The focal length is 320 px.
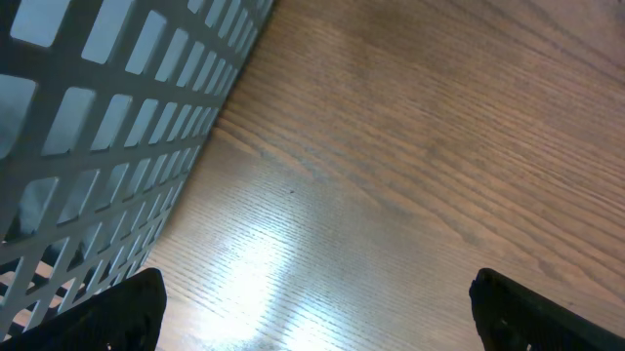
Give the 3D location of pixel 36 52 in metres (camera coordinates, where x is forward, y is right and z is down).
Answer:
(0.087, -0.077, -0.035)

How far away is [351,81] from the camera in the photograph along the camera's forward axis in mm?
310

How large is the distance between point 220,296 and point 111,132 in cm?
25.4

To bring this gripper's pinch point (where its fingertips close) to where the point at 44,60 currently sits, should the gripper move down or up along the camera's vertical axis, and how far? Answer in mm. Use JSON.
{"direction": "up", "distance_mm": 67}

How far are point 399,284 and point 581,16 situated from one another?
12.02 inches

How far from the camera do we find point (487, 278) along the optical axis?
8.5cm

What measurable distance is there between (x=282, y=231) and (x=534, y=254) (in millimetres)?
255

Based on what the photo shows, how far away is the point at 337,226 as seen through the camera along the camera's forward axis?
0.326 meters

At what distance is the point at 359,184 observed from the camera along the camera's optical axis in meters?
0.320

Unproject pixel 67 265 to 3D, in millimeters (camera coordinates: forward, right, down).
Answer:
(157, -124, 45)

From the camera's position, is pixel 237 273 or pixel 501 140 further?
pixel 237 273

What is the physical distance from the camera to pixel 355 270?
0.329 metres

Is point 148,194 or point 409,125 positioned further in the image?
point 409,125

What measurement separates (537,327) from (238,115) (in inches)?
11.78

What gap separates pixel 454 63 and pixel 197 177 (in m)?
0.280

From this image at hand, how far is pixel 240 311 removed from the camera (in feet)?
1.127

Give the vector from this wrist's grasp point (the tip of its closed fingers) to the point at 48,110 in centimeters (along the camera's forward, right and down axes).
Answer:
(0.4, -8.4, -5.5)

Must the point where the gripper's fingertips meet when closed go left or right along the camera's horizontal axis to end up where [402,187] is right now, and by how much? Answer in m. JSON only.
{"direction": "right", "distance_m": 0.089}

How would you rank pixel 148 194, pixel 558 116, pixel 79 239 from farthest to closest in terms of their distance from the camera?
pixel 558 116, pixel 148 194, pixel 79 239

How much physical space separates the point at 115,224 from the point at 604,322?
44.5cm

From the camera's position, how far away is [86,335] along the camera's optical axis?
68mm

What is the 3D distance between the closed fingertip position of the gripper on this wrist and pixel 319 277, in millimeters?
249

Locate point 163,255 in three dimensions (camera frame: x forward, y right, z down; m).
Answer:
(0.343, -0.164, 0.086)

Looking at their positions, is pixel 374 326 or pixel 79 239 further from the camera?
pixel 374 326

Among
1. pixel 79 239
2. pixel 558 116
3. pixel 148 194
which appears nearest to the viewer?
pixel 79 239

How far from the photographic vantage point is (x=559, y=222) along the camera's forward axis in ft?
1.015

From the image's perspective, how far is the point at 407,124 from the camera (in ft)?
1.017
